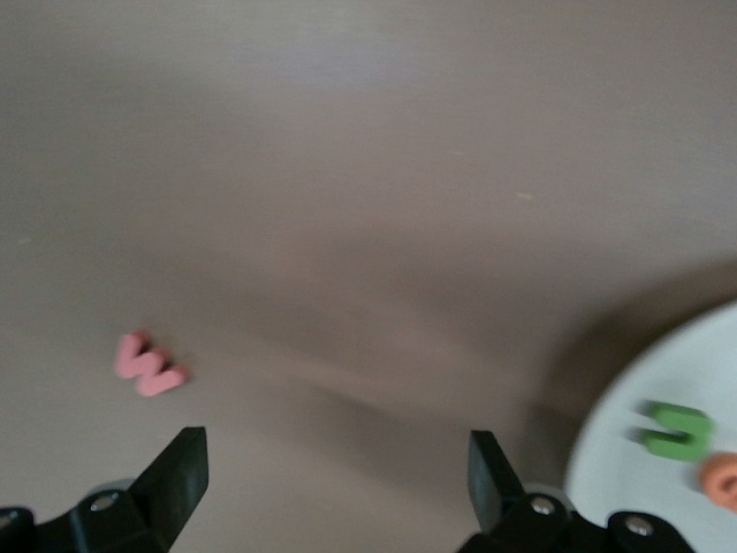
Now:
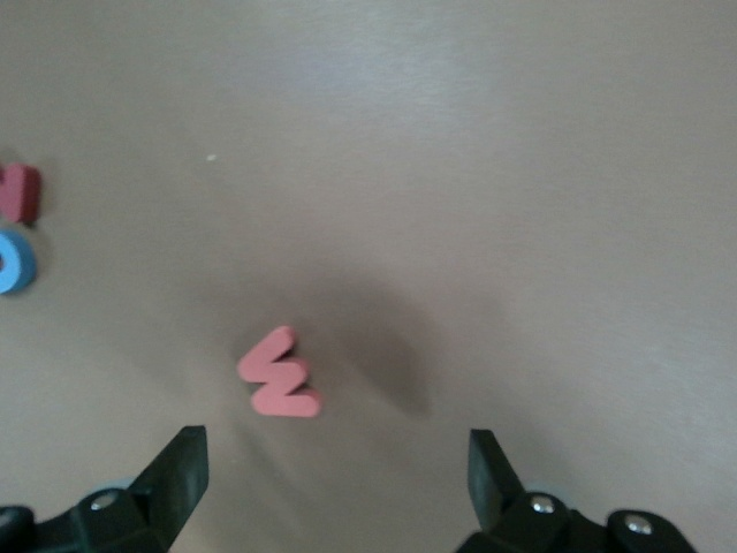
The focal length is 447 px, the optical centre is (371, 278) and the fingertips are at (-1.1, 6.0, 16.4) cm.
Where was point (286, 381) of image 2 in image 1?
[151, 367]
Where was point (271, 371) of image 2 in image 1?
[139, 365]
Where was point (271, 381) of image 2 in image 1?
[141, 372]
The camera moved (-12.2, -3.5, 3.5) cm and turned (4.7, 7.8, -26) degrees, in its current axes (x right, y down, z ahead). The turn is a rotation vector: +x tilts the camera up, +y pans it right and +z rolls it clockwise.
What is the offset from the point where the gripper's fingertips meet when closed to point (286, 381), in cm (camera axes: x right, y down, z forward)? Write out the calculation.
Same point in image 1: (151, 367)
Lens distortion: small
With the camera's turn undone = (151, 367) rotated by (-4.7, -7.8, 26) degrees = (41, 283)
Shift in x = 41 - 286 = -245 px
Pixels from centre = 41 - 371 = -330 px
Depth = (focal length * move right - pixels from centre * move ahead) / shift = (447 * (-12.2) - (-330) * 3.5) / (-245) = (-5453.4 - (-1155)) / (-245) = -4298.4 / (-245) = 17.5 cm
Right of the camera = (x - centre x) * depth / focal length = (286 - 371) * 17.5 / 447 = -3.3 cm
Down from the camera = (y - centre y) * depth / focal length = (381 - 278) * 17.5 / 447 = 4.0 cm
From the fingertips = (right, down, depth) - fingertips = (-3.3, 4.0, 17.5) - (-1.1, 6.0, 16.4) = (-2.2, -2.0, 1.1) cm
Would the fingertips close on that exact spot? maybe
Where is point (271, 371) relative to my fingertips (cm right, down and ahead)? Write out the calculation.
Same point in image 1: (139, 365)
Lens distortion: small
With the camera's turn undone = (139, 365) rotated by (-4.7, -7.8, 26) degrees = (29, 275)
Shift in x = 29 - 271 = -242 px
Pixels from centre = 29 - 371 = -342 px
Depth = (focal length * move right - pixels from centre * move ahead) / shift = (447 * (-12.2) - (-342) * 3.5) / (-242) = (-5453.4 - (-1197)) / (-242) = -4256.4 / (-242) = 17.6 cm
Right of the camera = (x - centre x) * depth / focal length = (271 - 371) * 17.6 / 447 = -3.9 cm
Down from the camera = (y - centre y) * depth / focal length = (371 - 278) * 17.6 / 447 = 3.7 cm
From the fingertips = (right, down, depth) - fingertips = (-3.9, 3.7, 17.6) - (-1.1, 6.0, 16.4) = (-2.8, -2.3, 1.2) cm
Would the fingertips close on that exact spot? no
